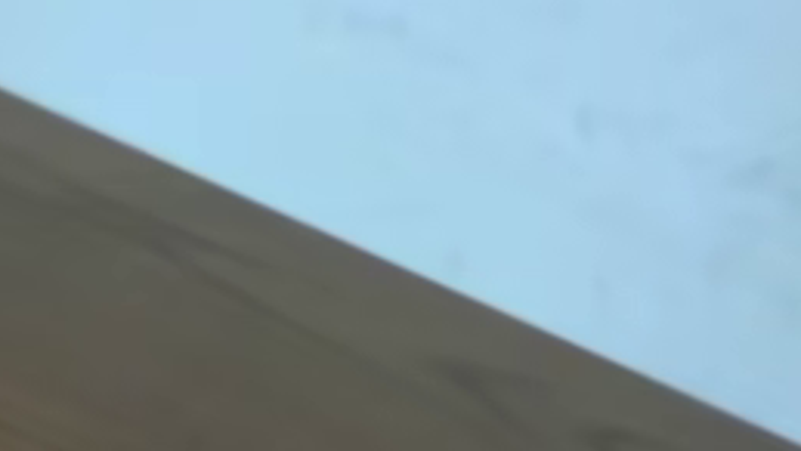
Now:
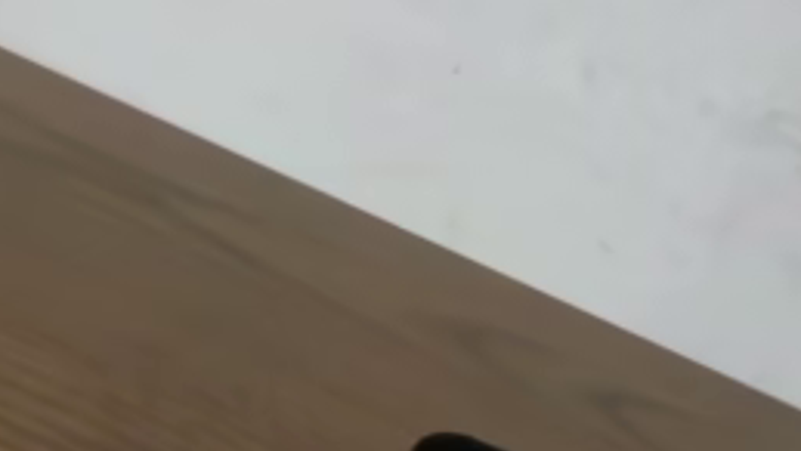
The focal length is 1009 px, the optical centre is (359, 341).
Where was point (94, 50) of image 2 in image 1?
[105, 99]
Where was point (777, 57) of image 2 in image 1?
[770, 103]
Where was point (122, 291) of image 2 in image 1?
[132, 340]
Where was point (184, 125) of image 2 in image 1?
[192, 170]
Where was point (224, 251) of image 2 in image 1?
[231, 297]
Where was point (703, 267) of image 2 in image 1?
[701, 306]
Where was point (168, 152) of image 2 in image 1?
[177, 198]
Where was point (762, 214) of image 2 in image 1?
[758, 255]
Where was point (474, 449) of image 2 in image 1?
out of view
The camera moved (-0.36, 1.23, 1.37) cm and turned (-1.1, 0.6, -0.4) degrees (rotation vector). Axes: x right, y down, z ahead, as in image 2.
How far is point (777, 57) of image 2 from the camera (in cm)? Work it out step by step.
In image 1: (770, 103)
Lens distortion: small
Corrected for the turn = (770, 103) rotated by (1.1, -0.6, 0.4) degrees = (761, 86)
Shift in y = 86 − 57 = 29 px
Pixels from centre = 86 − 341 = -255 px
Depth = (focal length × move down − pixels from centre × move ahead) / shift = (1009 × 1.23 − (-255) × 1.37) / 29 = (1241.07 − (-349.35)) / 29 = 1590.42 / 29 = 54.8 cm
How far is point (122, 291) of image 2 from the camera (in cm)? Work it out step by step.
In image 1: (132, 340)
Lens distortion: small
Corrected for the turn = (132, 340) rotated by (1.1, -0.6, 0.4) degrees = (121, 319)
Shift in y = 319 − 291 = 28 px
Pixels from centre = 319 − 341 = -22 px
Depth = (focal length × move down − pixels from centre × move ahead) / shift = (1009 × 1.23 − (-22) × 1.37) / 28 = (1241.07 − (-30.14)) / 28 = 1271.21 / 28 = 45.4 cm
